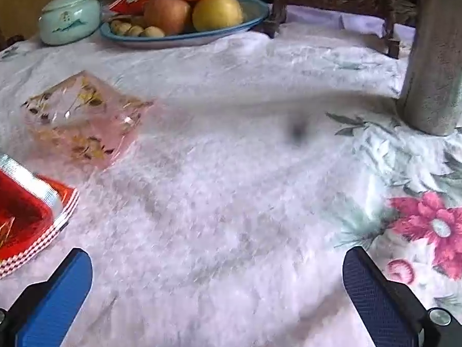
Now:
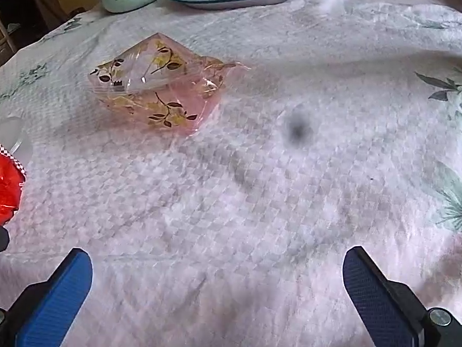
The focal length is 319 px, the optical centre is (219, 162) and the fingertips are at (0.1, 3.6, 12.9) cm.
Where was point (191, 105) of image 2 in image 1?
[110, 140]
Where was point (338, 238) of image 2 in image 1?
[238, 261]
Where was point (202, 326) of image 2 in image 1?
[115, 339]
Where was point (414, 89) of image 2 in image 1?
[322, 126]
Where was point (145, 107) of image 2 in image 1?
[68, 140]
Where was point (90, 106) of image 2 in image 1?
[19, 136]
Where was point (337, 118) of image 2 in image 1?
[243, 154]
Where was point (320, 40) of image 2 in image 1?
[237, 81]
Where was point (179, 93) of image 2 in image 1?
[99, 128]
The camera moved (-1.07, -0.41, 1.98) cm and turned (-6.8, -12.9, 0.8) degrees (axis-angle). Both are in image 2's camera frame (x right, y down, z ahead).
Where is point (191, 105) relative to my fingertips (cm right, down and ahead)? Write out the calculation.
Same point in image 1: (110, 140)
Lens distortion: small
Without the rotation = (110, 140) rotated by (6.8, 12.9, -0.8) degrees = (184, 104)
Disparity in x = 184 - 191 = -7 px, too small to triangulate
Estimated depth ≈ 21.3 cm
Right of the camera = (x - centre x) * depth / focal length = (191 - 219) * 21.3 / 319 = -1.9 cm
Down from the camera = (y - centre y) * depth / focal length = (105 - 162) * 21.3 / 319 = -3.8 cm
Offset = (right, down, depth) - fingertips = (-1.9, -3.8, 21.3) - (0.1, 3.6, 12.9) = (-2.0, -7.4, 8.4) cm
Between the fingers? no
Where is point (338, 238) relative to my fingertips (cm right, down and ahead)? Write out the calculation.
Same point in image 1: (238, 261)
Lens distortion: too large to triangulate
Estimated depth ≈ 15.2 cm
Right of the camera ≈ 6.1 cm
Down from the camera ≈ 3.9 cm
Offset = (right, down, depth) - fingertips = (6.1, 3.9, 15.2) - (0.1, 3.6, 12.9) = (6.0, 0.3, 2.3) cm
Between the fingers? no
